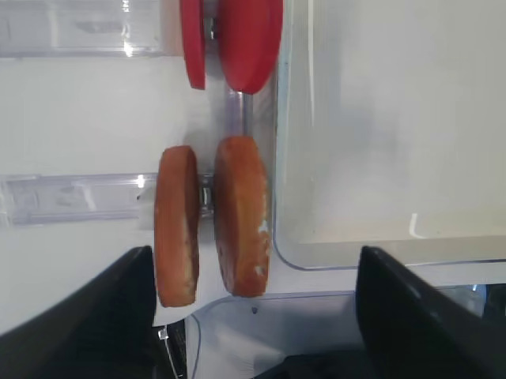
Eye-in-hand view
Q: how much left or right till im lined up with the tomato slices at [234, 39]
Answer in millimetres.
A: 10 millimetres left to line up with the tomato slices at [234, 39].
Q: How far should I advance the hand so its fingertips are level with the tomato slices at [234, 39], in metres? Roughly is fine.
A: Still 0.12 metres.
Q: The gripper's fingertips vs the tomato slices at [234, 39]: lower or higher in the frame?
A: The gripper's fingertips are lower in the frame.
